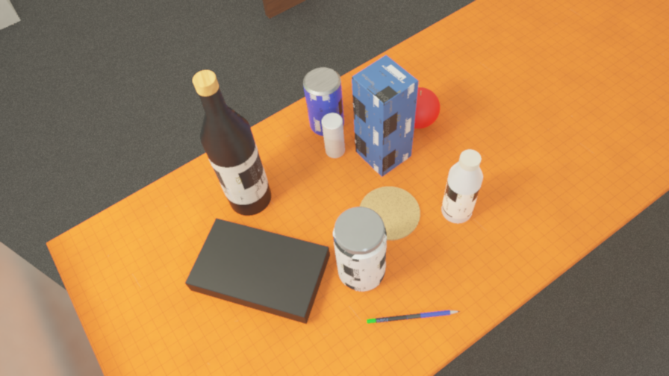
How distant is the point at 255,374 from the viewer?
0.78 meters

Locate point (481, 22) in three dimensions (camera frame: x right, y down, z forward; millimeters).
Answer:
(318, -358, 1140)

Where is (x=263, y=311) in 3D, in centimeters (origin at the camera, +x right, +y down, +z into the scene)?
(-11.0, 19.3, 82.5)

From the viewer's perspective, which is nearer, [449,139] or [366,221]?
[366,221]

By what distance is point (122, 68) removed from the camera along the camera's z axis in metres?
2.29

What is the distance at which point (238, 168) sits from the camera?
80.1 centimetres

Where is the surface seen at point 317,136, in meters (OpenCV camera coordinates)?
(-0.032, -0.099, 1.005)

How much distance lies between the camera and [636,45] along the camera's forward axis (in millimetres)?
1074

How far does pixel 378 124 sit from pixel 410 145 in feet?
0.39

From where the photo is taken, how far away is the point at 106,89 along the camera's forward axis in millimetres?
2232

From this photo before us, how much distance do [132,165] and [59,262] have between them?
46.14 inches

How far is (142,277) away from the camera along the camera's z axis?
87.3cm

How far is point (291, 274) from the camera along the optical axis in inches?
32.36

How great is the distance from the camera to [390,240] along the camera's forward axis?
87.9cm

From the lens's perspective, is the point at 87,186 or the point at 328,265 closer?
the point at 328,265

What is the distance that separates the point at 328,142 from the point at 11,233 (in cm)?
150.2

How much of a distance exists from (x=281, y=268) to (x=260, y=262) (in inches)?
1.47

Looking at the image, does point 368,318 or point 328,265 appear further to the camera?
point 328,265

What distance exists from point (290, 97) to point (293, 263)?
140.0 centimetres

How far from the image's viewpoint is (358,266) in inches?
29.47

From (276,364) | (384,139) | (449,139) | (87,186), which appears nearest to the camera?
(276,364)

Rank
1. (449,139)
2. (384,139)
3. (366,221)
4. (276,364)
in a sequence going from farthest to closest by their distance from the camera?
(449,139) → (384,139) → (276,364) → (366,221)

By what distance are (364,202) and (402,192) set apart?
0.07 meters
